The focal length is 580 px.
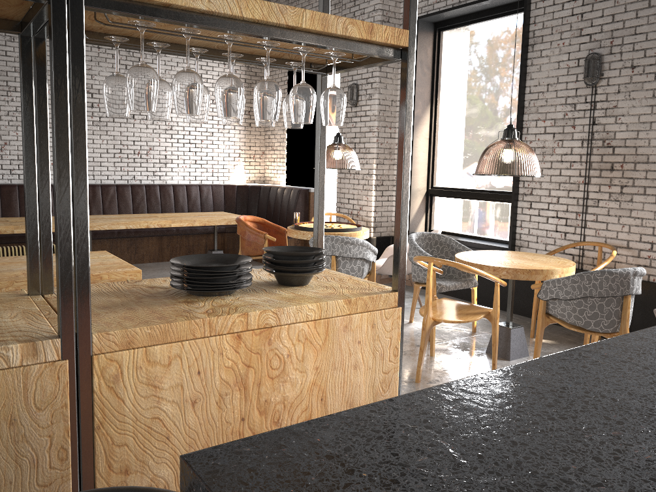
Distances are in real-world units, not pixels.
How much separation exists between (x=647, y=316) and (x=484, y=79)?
10.5 feet

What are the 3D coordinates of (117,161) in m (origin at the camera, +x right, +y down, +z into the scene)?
(-3.31, -1.33, 9.08)

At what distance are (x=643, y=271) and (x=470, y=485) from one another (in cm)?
355

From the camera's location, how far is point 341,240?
5057mm

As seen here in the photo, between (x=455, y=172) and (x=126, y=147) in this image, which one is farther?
(x=126, y=147)

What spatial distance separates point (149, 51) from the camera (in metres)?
2.15

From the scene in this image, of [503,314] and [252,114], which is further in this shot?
[252,114]

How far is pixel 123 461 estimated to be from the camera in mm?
1723

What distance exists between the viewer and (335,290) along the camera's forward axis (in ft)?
7.44

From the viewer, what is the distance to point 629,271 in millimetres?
3772

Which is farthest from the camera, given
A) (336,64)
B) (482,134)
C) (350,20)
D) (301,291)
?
(482,134)

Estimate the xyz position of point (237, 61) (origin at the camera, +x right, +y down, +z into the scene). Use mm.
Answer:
(-362, -736, 2294)

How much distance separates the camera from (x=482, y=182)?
6833mm

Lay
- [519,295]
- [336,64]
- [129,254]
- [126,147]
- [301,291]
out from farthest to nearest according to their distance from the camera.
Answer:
[126,147] > [129,254] > [519,295] > [336,64] > [301,291]

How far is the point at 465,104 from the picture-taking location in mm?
6977

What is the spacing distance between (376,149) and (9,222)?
4.52 meters

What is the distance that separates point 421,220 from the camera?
7.48 meters

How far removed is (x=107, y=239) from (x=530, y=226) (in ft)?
18.6

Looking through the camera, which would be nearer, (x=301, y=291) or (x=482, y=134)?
(x=301, y=291)

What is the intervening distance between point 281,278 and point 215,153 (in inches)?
317

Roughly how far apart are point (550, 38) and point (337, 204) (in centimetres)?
356

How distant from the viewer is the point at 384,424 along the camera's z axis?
1.02 m

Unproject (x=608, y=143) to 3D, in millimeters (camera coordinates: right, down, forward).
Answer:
(2546, -930, 5252)
